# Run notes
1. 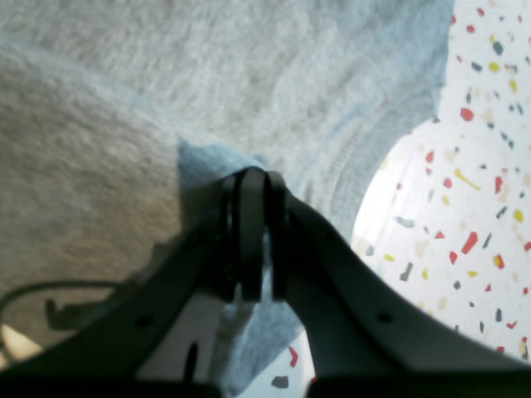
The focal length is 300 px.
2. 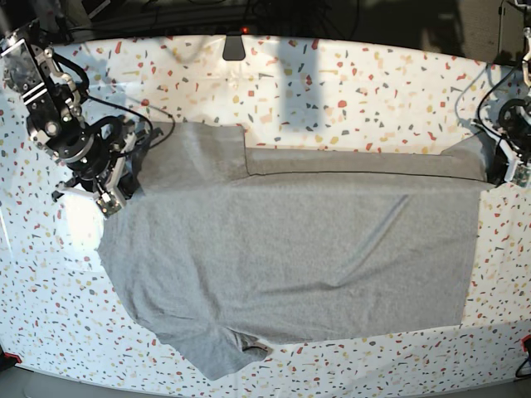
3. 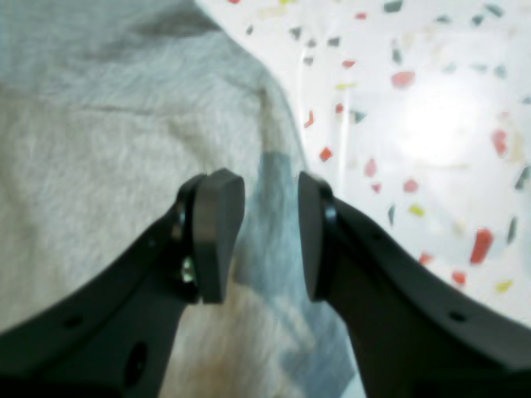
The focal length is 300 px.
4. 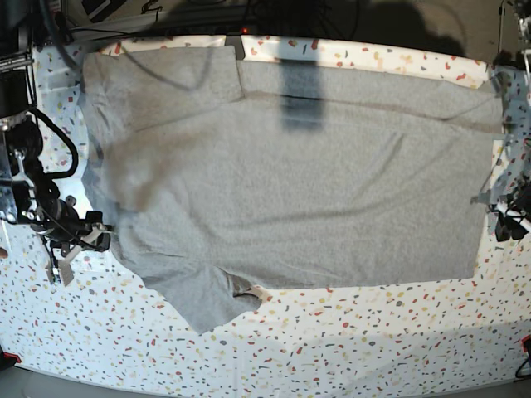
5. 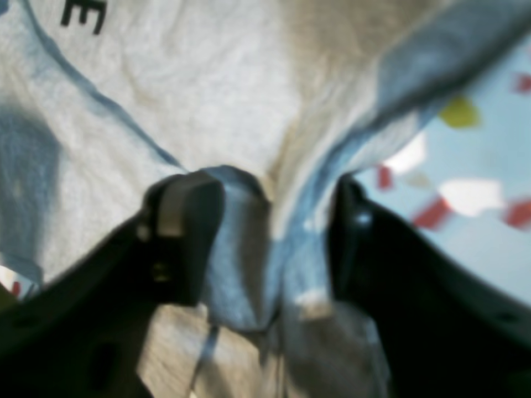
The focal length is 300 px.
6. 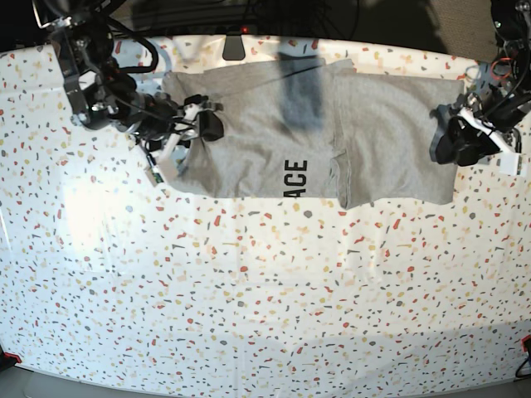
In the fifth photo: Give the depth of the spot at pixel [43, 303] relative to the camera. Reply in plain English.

Measured from the camera, the spot at pixel [43, 303] is 5.7 cm away.

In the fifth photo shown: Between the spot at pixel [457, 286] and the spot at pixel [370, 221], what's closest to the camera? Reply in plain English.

Between the spot at pixel [457, 286] and the spot at pixel [370, 221], the one closer to the camera is the spot at pixel [457, 286].

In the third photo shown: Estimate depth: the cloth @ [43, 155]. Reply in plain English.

The cloth @ [43, 155] appears at a camera distance of 17.1 cm.

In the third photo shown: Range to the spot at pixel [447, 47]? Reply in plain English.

The camera sees the spot at pixel [447, 47] at a depth of 17.7 cm.

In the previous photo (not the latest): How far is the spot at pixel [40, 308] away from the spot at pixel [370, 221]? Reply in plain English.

The straight-line distance between the spot at pixel [40, 308] and the spot at pixel [370, 221] is 7.7 cm.

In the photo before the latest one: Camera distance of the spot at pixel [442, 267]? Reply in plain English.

The camera is separated from the spot at pixel [442, 267] by 6.5 cm.

